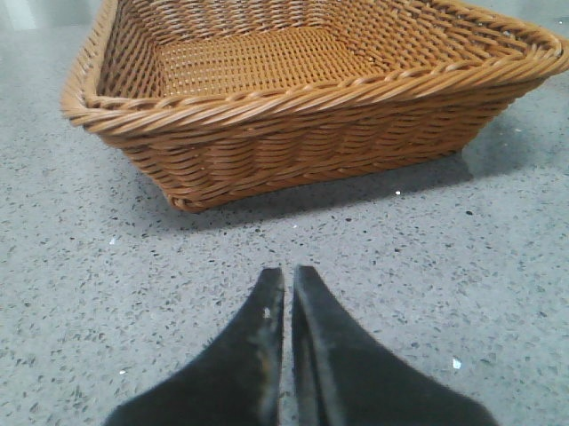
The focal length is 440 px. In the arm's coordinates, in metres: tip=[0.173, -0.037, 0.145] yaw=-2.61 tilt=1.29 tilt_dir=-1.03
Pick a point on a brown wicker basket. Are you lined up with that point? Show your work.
Brown wicker basket: pixel (302, 98)
Where the gripper would land if lowered straight down: (282, 398)
Gap right in the picture ≈ 0.007 m
Gap up in the picture ≈ 0.087 m
Picture right, in the arm's axes = (cos(yaw), sin(yaw)) = (cos(-2.61), sin(-2.61)) = (-0.862, -0.507)
Picture up, in the arm's axes = (-sin(yaw), cos(yaw)) = (0.507, -0.862)
Move = gap right × picture right + gap up × picture up = 0.007 × (-0.862, -0.507) + 0.087 × (0.507, -0.862) = (0.038, -0.079) m
Goal = tip + move = (0.173, -0.037) + (0.038, -0.079) = (0.211, -0.116) m
Distance to move = √(0.038² + (-0.079)²) = 0.088 m
Lined up (within 0.02 m)? 0.088 ≥ 0.02, so no
